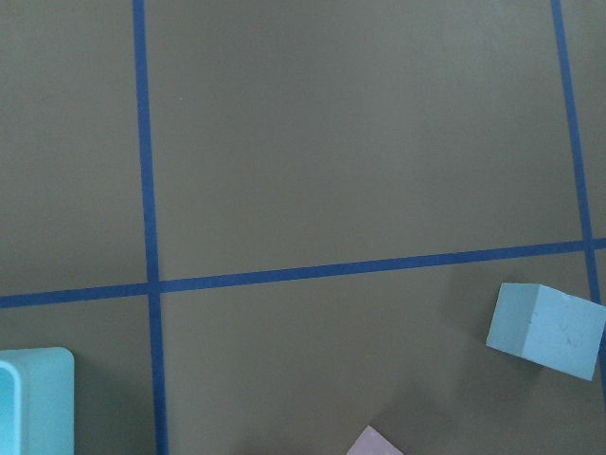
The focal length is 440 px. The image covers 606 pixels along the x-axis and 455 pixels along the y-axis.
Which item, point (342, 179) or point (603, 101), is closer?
point (342, 179)

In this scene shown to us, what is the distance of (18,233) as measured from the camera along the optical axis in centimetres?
37.4

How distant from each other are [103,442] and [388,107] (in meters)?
0.387

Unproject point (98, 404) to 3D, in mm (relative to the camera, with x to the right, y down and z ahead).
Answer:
(-172, 147, 369)

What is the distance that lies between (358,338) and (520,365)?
15.5cm

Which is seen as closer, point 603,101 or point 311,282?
point 311,282

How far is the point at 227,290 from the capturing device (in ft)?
1.271

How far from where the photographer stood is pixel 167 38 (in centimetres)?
40.1

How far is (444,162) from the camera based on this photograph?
16.43 inches

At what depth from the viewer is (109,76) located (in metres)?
0.393

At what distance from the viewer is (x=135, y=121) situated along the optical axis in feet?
1.284

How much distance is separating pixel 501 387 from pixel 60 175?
439mm

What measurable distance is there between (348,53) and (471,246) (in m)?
0.216

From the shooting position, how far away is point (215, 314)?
0.385m

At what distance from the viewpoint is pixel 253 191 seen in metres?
0.397

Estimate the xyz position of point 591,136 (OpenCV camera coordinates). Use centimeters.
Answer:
(28.6, -9.2, 43.4)

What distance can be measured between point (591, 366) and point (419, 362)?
0.135 meters

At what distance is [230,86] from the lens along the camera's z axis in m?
0.403

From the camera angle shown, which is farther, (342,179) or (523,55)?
(523,55)

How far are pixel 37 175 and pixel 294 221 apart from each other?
8.92 inches

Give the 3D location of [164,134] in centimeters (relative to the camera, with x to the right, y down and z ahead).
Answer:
(-12.4, -8.5, 39.3)
